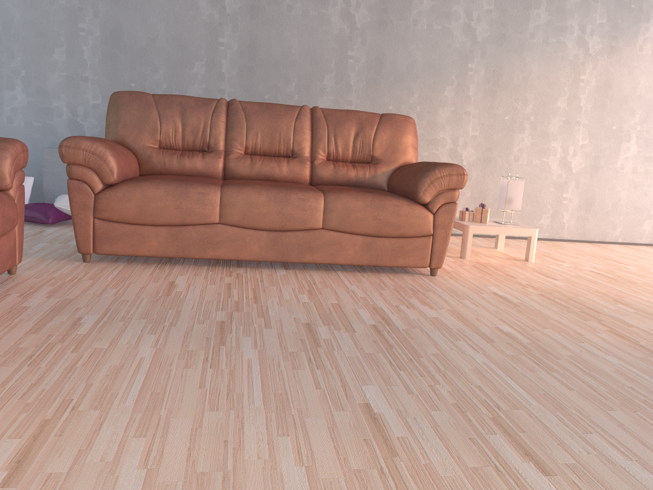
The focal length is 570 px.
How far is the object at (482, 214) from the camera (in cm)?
411.3
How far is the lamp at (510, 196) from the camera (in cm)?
416.2
